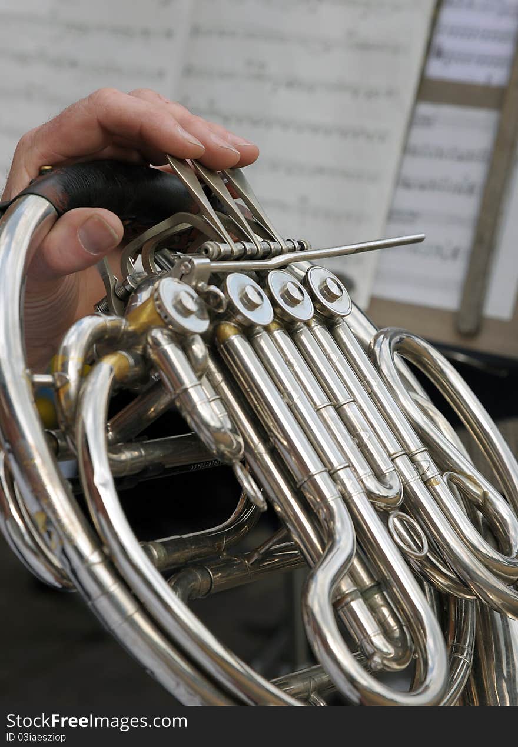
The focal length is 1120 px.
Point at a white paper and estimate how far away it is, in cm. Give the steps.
Pixel: (437, 204)
Opposite edges: (415, 302), (459, 107)
Span in pixels = sqrt((459 - 415)^2 + (302 - 107)^2) = 200 px
Physical span: about 12.5 cm
Distance = focal length * physical span / span in pixels = 1120 * 12.5 / 200 = 70.0 cm
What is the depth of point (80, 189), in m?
0.28
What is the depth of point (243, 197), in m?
0.30
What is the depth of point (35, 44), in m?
0.75
